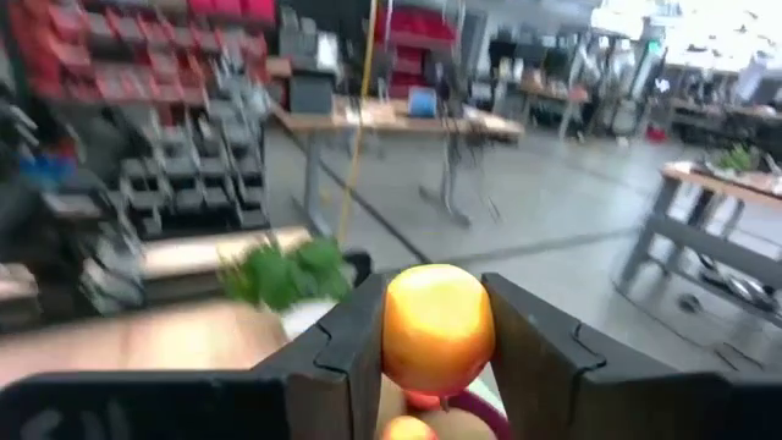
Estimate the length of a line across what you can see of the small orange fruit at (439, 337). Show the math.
Actual size: about 3.0 cm
Endpoints: (439, 264), (439, 396)
Size in the image = 396 - 264 = 132 px
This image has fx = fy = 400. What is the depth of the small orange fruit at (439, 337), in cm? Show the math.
Distance from the camera = focal length * actual size / size in the image = 400 * 3.0 / 132 = 9.1 cm
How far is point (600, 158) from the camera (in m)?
5.68
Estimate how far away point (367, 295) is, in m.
0.09
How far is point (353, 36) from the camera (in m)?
4.56
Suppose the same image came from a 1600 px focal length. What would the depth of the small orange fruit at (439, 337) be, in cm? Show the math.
Distance from the camera = focal length * actual size / size in the image = 1600 * 3.0 / 132 = 36.4 cm
